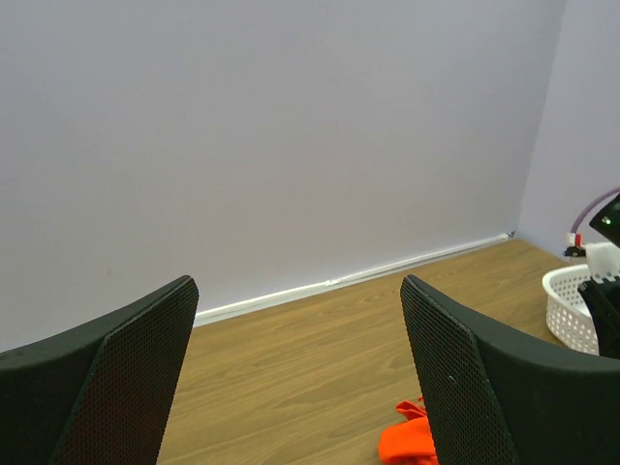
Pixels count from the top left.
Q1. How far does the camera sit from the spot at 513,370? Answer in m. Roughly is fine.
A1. 0.07 meters

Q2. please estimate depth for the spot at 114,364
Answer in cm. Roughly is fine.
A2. 9 centimeters

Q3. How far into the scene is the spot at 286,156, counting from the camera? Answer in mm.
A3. 687 millimeters

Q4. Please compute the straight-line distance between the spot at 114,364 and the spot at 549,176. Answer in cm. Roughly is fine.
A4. 105 centimeters

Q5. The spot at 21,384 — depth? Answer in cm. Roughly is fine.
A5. 6 centimeters

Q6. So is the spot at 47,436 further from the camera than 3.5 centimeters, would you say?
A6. yes

